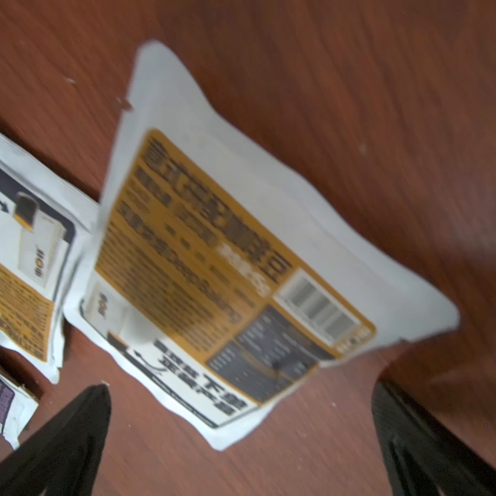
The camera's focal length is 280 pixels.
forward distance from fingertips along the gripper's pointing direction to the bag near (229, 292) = 11 mm
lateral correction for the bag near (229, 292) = 5 mm left
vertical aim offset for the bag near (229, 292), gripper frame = 35 mm up
